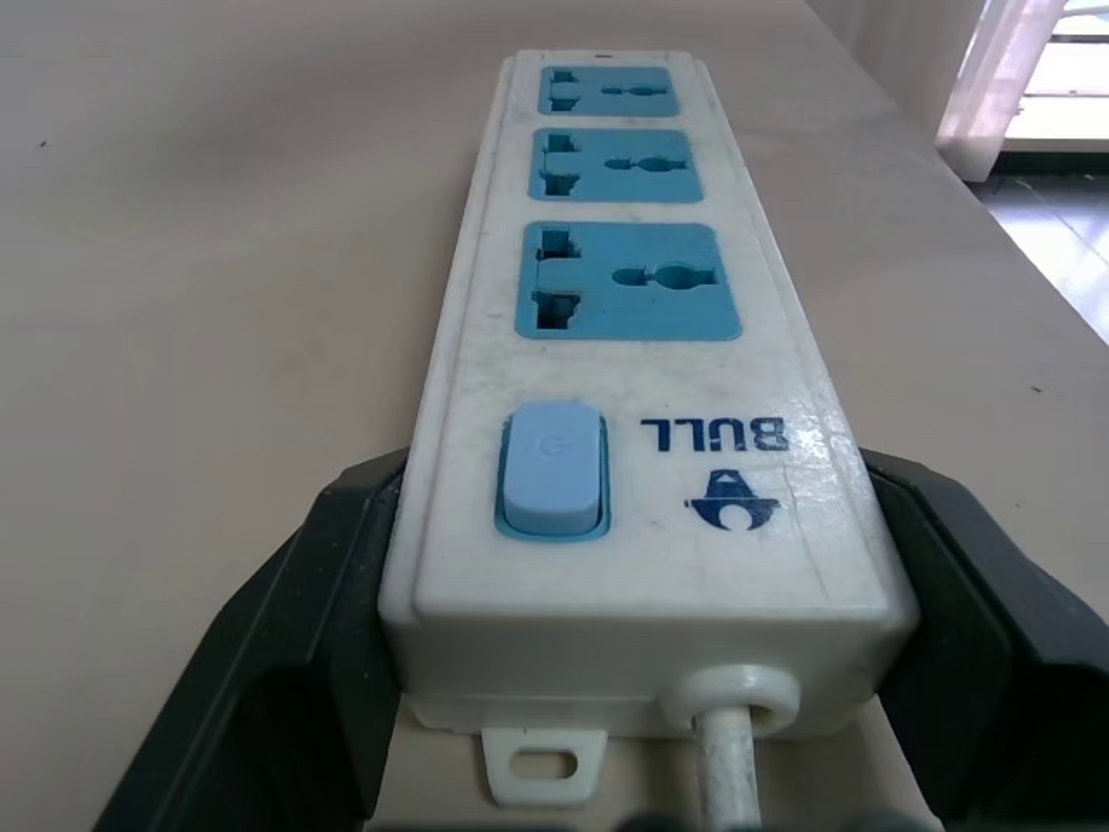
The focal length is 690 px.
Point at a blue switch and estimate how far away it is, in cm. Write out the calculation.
Pixel: (551, 477)
Opposite edges: (503, 468), (602, 468)
Apparent size = 602 - 503 = 99 px
True size ~ 1.1 cm
Distance = focal length * true size / apparent size = 690 * 1.1 / 99 = 7.7 cm
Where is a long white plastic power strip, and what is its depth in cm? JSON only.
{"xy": [733, 588], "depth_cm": 7.1}
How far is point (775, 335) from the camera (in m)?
0.10
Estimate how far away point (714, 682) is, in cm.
7.5
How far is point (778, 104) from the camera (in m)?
0.25
